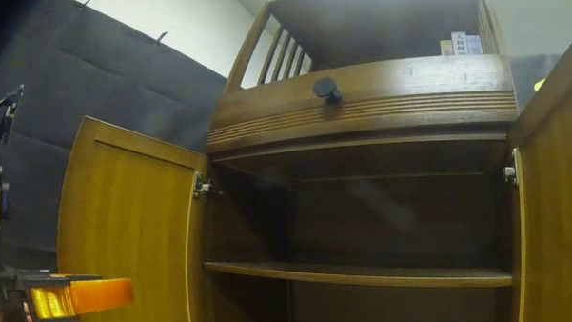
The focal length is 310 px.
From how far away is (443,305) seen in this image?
1.837ft

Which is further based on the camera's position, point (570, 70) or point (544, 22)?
point (544, 22)

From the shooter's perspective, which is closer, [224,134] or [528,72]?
[224,134]

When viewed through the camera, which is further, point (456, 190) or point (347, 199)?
point (347, 199)

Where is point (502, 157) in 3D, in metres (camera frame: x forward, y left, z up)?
(0.404, -0.344, 0.020)

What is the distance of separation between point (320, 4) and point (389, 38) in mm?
253

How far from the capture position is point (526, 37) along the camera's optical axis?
0.959m

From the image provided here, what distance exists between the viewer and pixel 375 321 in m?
0.635

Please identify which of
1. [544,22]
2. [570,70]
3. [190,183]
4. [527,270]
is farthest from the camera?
[544,22]

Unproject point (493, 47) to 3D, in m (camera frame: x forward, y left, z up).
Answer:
(0.444, -0.349, 0.269)

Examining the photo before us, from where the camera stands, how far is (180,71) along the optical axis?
1.442m

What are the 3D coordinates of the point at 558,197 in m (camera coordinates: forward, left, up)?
(0.178, -0.222, -0.025)

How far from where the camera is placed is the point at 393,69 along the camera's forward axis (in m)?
0.464

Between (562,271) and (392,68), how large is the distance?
1.380 feet

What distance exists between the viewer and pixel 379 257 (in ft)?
2.155

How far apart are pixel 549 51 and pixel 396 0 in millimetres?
791

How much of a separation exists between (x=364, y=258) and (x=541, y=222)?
1.677 feet

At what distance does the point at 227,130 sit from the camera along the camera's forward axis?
60.4 centimetres

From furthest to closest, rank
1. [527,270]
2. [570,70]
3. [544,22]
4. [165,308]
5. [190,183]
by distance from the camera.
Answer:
[544,22]
[190,183]
[165,308]
[527,270]
[570,70]

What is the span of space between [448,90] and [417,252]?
16.85 inches

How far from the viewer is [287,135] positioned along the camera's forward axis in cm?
51.5

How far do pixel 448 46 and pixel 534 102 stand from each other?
0.536 m

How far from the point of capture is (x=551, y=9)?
3.022 ft
